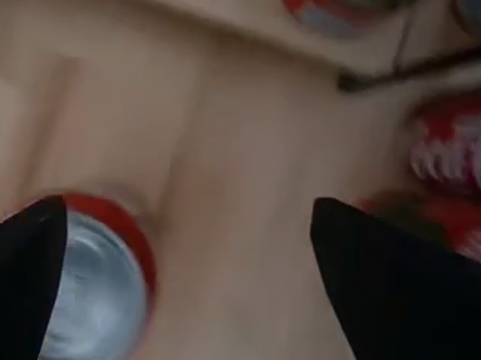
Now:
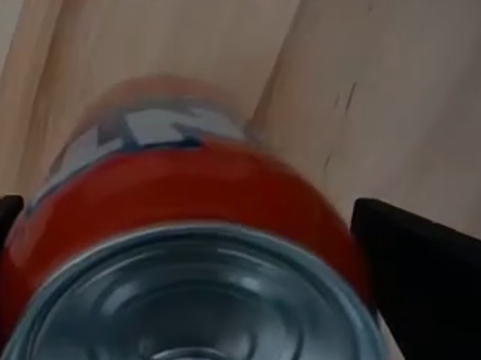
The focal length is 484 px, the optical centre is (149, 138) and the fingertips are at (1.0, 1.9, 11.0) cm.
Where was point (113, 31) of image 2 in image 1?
[66, 159]
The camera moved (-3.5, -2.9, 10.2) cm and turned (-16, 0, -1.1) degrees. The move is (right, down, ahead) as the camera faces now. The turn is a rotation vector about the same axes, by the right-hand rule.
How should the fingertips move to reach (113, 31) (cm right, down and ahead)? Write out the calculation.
In image 1: (66, 159)
Lens distortion: small
With the camera's turn undone = (66, 159) rotated by (16, 0, 1.1) degrees = (65, 20)
Parallax in x = 65 - 113 = -48 px
Pixels from centre = 65 - 149 = -84 px
Depth = (focal length * move right - pixels from centre * move ahead) / parallax = (484 * (-3.5) - (-84) * 10.2) / (-48) = (-1694 - (-856.8)) / (-48) = -837.2 / (-48) = 17.4 cm
Right of the camera = (x - centre x) * depth / focal length = (113 - 149) * 17.4 / 484 = -1.3 cm
Down from the camera = (y - centre y) * depth / focal length = (31 - 138) * 17.4 / 484 = -3.8 cm
Offset = (right, down, depth) - fingertips = (-1.3, -3.8, 17.4) - (1.0, 1.9, 11.0) = (-2.3, -5.7, 6.4) cm
Between the fingers? no
